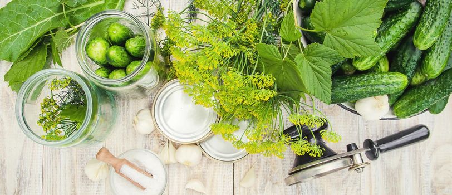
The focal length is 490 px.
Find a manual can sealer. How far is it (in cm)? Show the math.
Location: (346, 158)
Endpoints: (294, 162), (428, 135)
Apparent span = √((428 − 294)² + (162 − 135)²) = 137 px
Physical span ≈ 17.3 cm
Depth = focal length × physical span / apparent span = 490 × 17.3 / 137 = 61.9 cm
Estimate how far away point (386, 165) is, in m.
0.705
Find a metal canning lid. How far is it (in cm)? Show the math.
Location: (181, 115)
Endpoints: (156, 94), (207, 137)
Apparent span = √((207 − 156)² + (137 − 94)²) = 67 px
Physical span ≈ 9.3 cm
Depth = focal length × physical span / apparent span = 490 × 9.3 / 67 = 68.0 cm
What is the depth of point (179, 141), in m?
0.684
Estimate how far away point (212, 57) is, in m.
0.536
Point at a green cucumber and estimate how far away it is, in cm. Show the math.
Location: (366, 86)
Endpoints: (331, 91), (407, 79)
Apparent span = √((407 − 331)² + (91 − 79)²) = 77 px
Physical span ≈ 9.4 cm
Depth = focal length × physical span / apparent span = 490 × 9.4 / 77 = 59.8 cm
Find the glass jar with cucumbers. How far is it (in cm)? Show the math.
Location: (121, 54)
Endpoints: (86, 21), (156, 88)
Apparent span = √((156 − 86)² + (88 − 21)²) = 97 px
Physical span ≈ 11.7 cm
Depth = focal length × physical span / apparent span = 490 × 11.7 / 97 = 59.1 cm
